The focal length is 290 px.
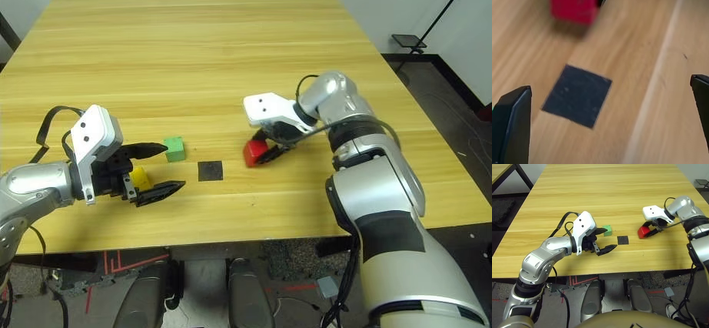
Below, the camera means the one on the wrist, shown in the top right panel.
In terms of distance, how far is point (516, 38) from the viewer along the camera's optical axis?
0.297m

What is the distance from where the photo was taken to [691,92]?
272 mm

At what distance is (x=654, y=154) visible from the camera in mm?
237

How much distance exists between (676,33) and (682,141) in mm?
122

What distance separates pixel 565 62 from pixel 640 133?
9.9cm

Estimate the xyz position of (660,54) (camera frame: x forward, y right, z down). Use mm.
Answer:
(296, 60, -28)

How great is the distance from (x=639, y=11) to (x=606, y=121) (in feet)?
0.471

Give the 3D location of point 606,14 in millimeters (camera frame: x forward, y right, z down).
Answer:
(324, 7, -76)

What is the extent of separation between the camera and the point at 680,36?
1.023 ft

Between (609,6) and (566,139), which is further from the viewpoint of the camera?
(609,6)

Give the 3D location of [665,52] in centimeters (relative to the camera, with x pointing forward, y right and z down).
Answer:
(29.7, 6.6, -3.0)

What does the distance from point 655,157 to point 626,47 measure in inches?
4.60

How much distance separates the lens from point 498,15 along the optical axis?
12.39 inches

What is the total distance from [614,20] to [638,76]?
7.6cm

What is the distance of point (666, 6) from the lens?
33.6cm

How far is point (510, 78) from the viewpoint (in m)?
0.269

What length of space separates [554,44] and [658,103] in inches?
4.68

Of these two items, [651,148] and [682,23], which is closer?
[651,148]

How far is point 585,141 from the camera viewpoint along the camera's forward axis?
0.239 meters

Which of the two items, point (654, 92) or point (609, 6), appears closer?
point (654, 92)

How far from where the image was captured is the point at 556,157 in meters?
0.229
